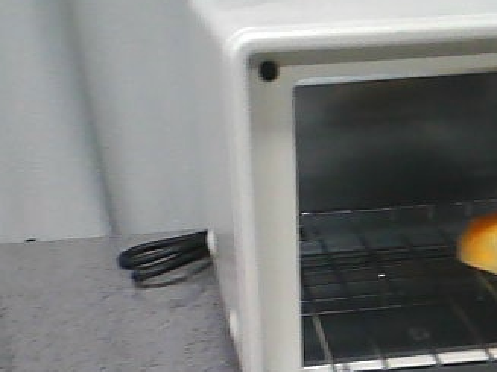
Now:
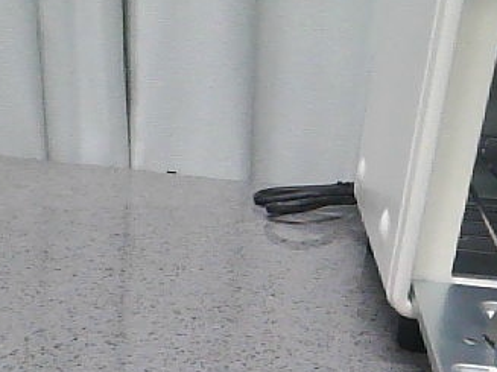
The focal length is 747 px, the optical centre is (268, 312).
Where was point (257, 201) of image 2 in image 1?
[122, 264]
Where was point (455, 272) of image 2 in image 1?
[305, 364]
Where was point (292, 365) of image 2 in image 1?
out of view
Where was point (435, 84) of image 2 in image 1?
[250, 222]
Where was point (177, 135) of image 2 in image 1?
[29, 204]
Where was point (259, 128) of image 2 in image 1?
[111, 181]
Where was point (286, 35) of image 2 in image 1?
[119, 89]
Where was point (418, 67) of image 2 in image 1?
[235, 197]
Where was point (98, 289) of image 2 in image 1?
out of view
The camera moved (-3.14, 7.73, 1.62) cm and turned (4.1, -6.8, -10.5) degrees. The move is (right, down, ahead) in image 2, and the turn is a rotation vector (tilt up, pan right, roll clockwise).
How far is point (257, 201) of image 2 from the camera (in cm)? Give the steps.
In image 1: (122, 264)
Lens distortion: small
Without the rotation = (122, 264) rotated by (-4.1, 6.8, 10.5) degrees = (218, 300)
Disparity in y = 300 − 201 = 99 px
Pixels from centre = 300 − 312 = -12 px
Depth = (focal length × move down − pixels from centre × move ahead) / disparity = (747 × 7.73 − (-12) × 1.62) / 99 = (5774.31 − (-19.44)) / 99 = 5793.75 / 99 = 58.5 cm
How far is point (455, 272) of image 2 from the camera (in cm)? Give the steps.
In image 1: (305, 364)
Lens distortion: small
Without the rotation = (305, 364) rotated by (-4.1, 6.8, 10.5) degrees = (380, 433)
Disparity in y = 433 − 272 = 161 px
Pixels from centre = 433 − 312 = 121 px
Depth = (focal length × move down − pixels from centre × move ahead) / disparity = (747 × 7.73 − 121 × 1.62) / 161 = (5774.31 − 196.02) / 161 = 5578.29 / 161 = 34.6 cm
